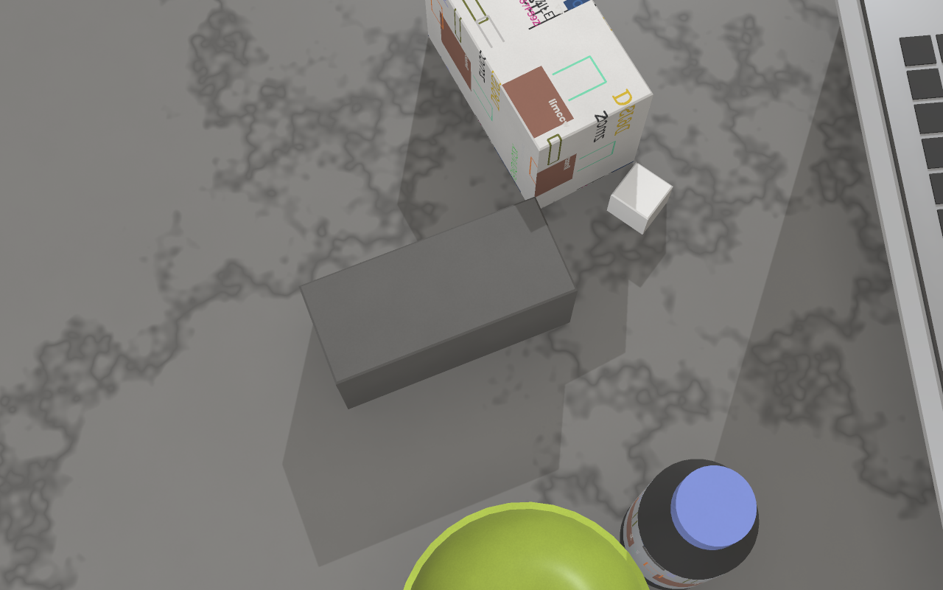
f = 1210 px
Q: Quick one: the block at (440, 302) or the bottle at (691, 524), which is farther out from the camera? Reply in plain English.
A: The block lies farther out.
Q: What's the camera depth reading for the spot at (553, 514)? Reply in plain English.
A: 53.1 centimetres or so.
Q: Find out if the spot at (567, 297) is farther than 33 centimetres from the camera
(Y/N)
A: Y.
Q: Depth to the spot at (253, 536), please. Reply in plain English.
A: Approximately 56.0 centimetres.
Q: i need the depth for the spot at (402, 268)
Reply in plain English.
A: That's 54.2 centimetres.
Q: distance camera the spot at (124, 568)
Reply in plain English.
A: Approximately 55.6 centimetres.
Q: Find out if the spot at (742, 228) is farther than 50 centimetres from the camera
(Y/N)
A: Y.
